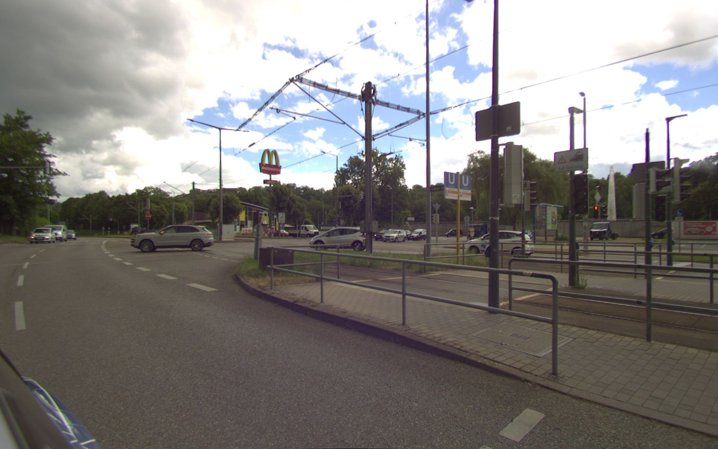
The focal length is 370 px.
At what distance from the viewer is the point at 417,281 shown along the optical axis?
9.74 meters

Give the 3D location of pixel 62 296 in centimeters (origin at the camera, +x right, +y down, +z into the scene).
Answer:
(-667, 163, 855)

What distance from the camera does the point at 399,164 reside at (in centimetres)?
7545

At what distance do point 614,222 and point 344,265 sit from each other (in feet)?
228

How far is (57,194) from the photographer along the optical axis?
42.0 meters

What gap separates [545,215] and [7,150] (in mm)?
57304

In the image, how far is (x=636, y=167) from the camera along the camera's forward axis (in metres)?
10.4

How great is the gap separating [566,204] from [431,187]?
4919 centimetres

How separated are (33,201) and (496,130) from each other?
48773 mm

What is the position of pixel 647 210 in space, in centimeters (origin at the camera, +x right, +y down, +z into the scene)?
(812, -36, 1030)

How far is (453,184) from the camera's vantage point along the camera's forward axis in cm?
1310

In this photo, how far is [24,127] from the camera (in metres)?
42.7

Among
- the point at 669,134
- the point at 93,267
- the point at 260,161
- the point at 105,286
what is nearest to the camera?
the point at 105,286

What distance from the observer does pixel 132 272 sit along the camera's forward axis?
13492 millimetres

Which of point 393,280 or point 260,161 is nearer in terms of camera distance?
point 393,280

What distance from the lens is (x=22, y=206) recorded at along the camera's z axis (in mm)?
39271

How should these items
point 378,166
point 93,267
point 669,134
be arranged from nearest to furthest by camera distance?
point 669,134
point 93,267
point 378,166

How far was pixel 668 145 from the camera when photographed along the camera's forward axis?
515 inches

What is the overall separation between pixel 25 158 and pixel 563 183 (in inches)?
2583

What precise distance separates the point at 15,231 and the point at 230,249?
96.8 feet

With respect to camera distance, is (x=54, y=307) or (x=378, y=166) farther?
(x=378, y=166)

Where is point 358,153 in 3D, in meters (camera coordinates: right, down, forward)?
(0.95, -13.14, 73.03)

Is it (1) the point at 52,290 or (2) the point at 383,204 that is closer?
(1) the point at 52,290
